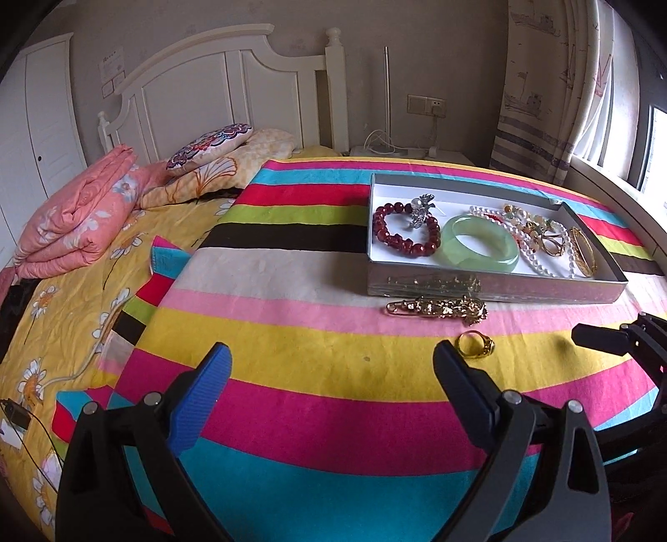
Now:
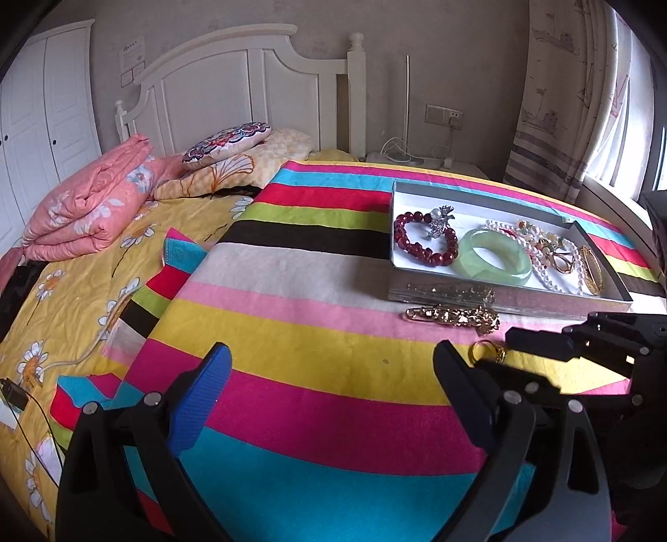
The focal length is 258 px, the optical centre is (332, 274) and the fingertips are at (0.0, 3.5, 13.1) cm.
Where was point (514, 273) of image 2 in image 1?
[500, 259]
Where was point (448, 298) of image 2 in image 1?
[431, 289]
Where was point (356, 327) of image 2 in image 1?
[336, 325]
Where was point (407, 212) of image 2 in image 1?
[386, 203]
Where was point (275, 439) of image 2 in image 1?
[259, 443]
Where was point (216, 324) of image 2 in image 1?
[198, 330]
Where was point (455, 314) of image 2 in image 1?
[439, 306]
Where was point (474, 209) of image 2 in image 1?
[457, 196]
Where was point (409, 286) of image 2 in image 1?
[390, 280]
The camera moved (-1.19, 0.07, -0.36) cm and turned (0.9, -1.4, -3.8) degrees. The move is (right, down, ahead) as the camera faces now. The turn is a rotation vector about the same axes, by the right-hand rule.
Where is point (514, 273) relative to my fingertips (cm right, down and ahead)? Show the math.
Same point in image 1: (500, 259)
Lens distortion: too large to triangulate
Depth ≈ 18.0 cm
Right of the camera ≈ 15.5 cm
Down from the camera ≈ -0.1 cm
From the fingertips = (right, down, depth) - fingertips = (15.5, -0.1, 18.0) - (0.0, 3.5, 13.1) = (15.5, -3.6, 4.9) cm
Would the fingertips close on that exact spot? no
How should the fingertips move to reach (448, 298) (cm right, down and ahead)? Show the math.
Same point in image 1: (431, 289)
Lens distortion: too large to triangulate
Depth ≈ 17.4 cm
Right of the camera ≈ 8.5 cm
Down from the camera ≈ 1.8 cm
From the fingertips = (right, down, depth) - fingertips = (8.5, 1.8, 17.4) - (0.0, 3.5, 13.1) = (8.5, -1.7, 4.3) cm
Would the fingertips close on that exact spot? no
